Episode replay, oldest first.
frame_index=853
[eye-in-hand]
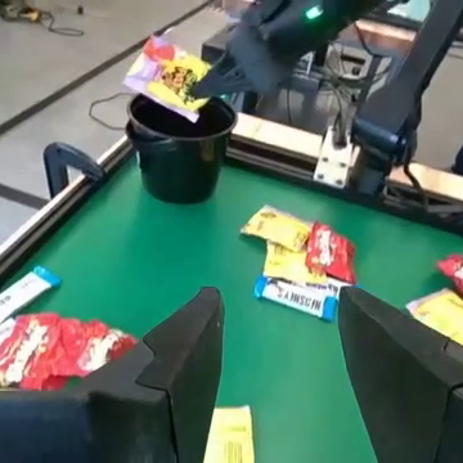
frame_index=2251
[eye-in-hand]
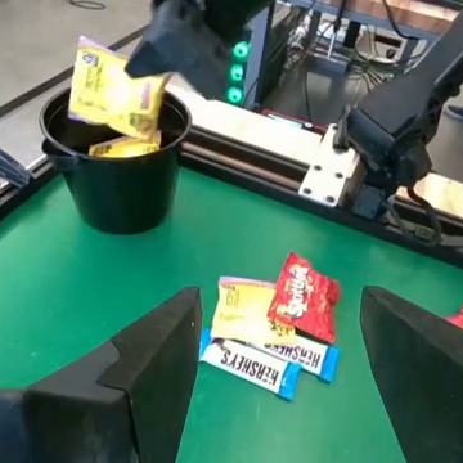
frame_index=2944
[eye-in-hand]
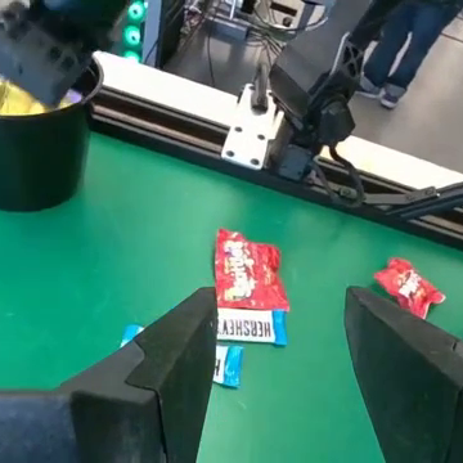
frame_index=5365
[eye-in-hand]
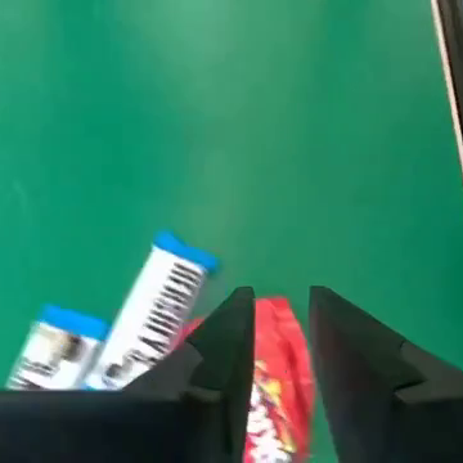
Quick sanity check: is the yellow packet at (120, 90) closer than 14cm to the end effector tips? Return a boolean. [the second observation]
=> false
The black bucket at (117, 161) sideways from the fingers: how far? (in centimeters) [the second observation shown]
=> left 12.8
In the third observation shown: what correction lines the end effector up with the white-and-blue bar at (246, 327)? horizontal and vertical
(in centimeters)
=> left 1.3; down 14.1
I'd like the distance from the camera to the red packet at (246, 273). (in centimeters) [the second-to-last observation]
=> 39.0
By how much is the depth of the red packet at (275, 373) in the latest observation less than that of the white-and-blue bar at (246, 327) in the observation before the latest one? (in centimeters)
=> 16.5
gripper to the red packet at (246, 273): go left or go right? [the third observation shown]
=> left
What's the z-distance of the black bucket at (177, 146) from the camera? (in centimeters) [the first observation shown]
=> 50.8
